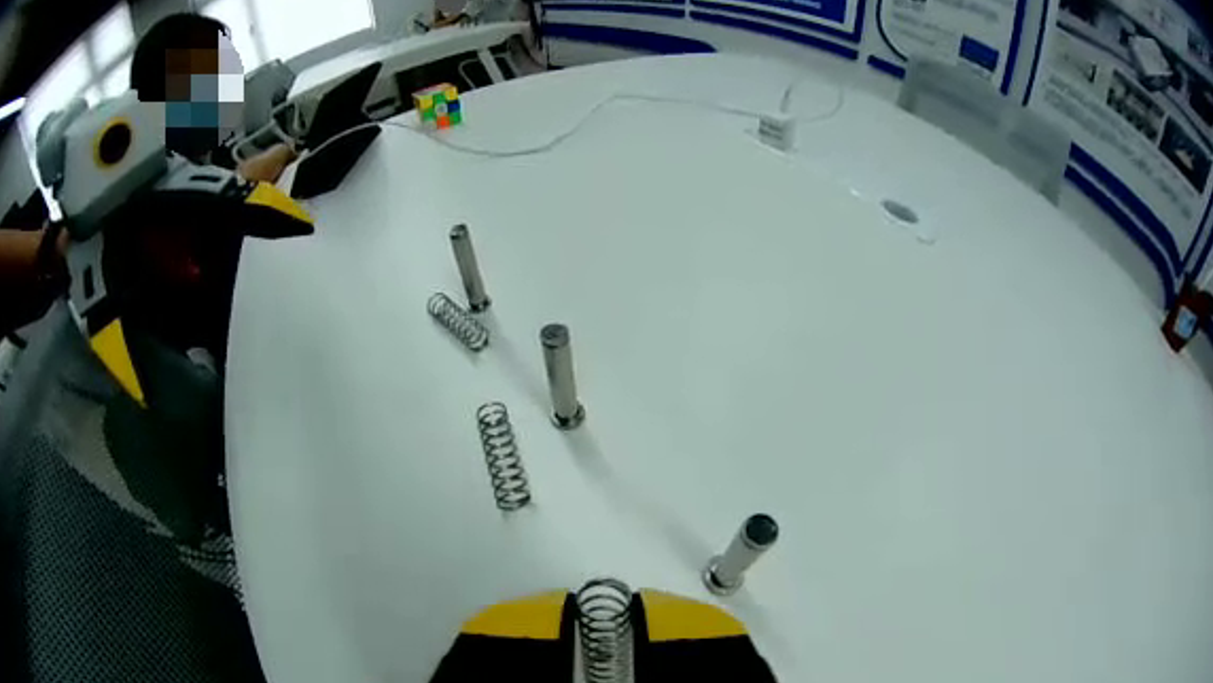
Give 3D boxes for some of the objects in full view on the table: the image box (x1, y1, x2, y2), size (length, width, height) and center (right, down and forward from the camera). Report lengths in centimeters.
metal pin: [702, 513, 778, 596]; [1.2, 1.2, 5.7]; [4.5, 7.6, 13.7] cm
metal pin: [541, 322, 585, 431]; [1.3, 1.1, 5.8]; [-1.8, 1.9, 19.3] cm

